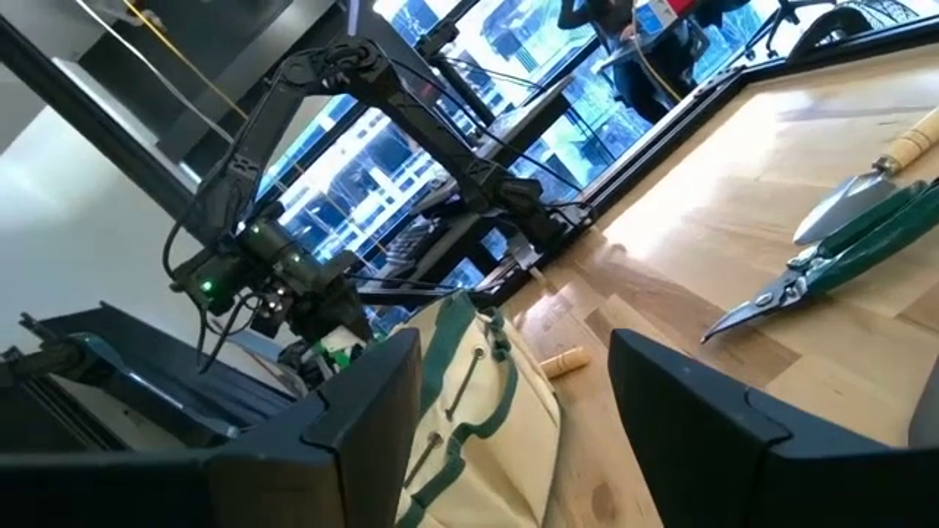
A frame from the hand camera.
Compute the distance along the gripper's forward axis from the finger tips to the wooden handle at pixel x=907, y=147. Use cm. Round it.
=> approximately 25 centimetres
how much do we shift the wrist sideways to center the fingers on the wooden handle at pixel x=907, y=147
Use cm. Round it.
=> right by 29 centimetres
